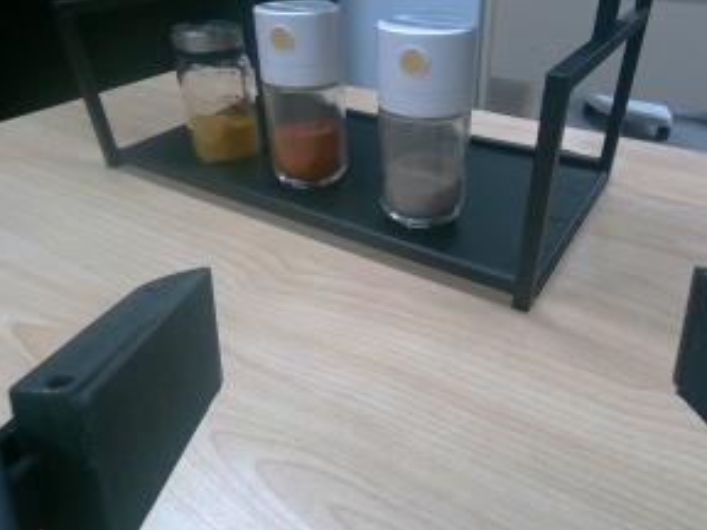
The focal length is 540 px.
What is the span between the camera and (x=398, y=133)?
35.4 centimetres

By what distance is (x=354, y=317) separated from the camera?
1.119ft

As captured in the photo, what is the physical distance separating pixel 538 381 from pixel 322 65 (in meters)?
0.270

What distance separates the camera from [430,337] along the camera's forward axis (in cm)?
32.1

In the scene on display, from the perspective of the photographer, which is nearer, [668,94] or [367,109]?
[367,109]

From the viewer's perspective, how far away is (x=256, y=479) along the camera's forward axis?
251 mm

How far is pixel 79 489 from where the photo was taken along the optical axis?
0.065 meters

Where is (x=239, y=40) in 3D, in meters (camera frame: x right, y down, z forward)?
(-0.100, -0.199, 0.478)

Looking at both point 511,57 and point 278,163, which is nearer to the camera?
point 278,163

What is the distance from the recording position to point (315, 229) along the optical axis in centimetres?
43.9

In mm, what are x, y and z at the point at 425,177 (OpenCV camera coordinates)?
(51, -60, 365)

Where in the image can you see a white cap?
[300,50]

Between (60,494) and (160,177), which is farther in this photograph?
(160,177)

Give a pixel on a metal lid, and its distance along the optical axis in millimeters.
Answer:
(209, 38), 461 millimeters

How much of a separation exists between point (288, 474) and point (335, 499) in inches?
1.02

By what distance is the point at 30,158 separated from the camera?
591mm

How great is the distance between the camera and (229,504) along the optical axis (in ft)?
0.794

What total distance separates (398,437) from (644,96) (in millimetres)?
1544

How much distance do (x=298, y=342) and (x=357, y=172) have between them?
213 mm
